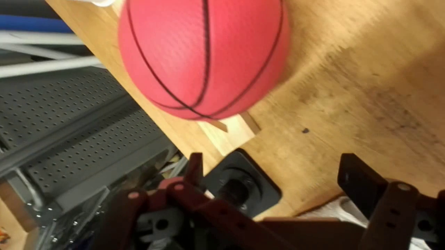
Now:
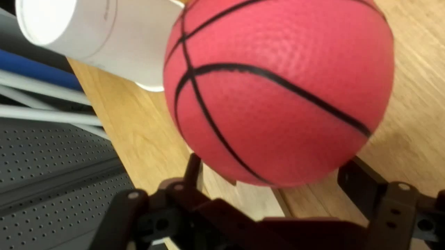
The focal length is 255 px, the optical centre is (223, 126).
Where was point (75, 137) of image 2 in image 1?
[105, 79]
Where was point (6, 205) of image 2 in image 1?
[69, 137]
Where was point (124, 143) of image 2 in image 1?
[105, 56]
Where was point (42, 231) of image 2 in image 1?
[104, 153]
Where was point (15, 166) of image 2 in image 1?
[67, 110]
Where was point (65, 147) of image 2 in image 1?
[100, 88]
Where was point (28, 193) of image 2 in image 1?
[81, 126]
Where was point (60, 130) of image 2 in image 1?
[91, 75]
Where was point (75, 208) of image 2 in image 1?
[124, 134]
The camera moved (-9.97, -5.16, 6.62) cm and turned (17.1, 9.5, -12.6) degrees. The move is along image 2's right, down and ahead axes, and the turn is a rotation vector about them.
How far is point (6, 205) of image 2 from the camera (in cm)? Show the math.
In image 1: (69, 137)
Lens distortion: small
Corrected for the turn = (69, 137) rotated by (-17.1, -9.5, 12.6) degrees = (-12, 177)
Shift in y = 177 - 205 = -28 px
Pixels from centre = 177 - 126 = 51 px
Depth = (focal length * move down - pixels from centre * move ahead) / shift = (255 * (-5.16) - 51 * 6.62) / (-28) = (-1315.8 - 337.62) / (-28) = -1653.42 / (-28) = 59.1 cm
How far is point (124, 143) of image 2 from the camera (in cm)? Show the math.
In image 1: (105, 56)
Lens distortion: small
Corrected for the turn = (105, 56) rotated by (-17.1, -9.5, 12.6) degrees = (68, 101)
Shift in x = 68 - 124 = -56 px
Pixels from centre = 68 - 223 = -155 px
Depth = (focal length * move right - pixels from centre * move ahead) / shift = (255 * (-9.97) - (-155) * 6.62) / (-56) = (-2542.35 - (-1026.1)) / (-56) = -1516.25 / (-56) = 27.1 cm
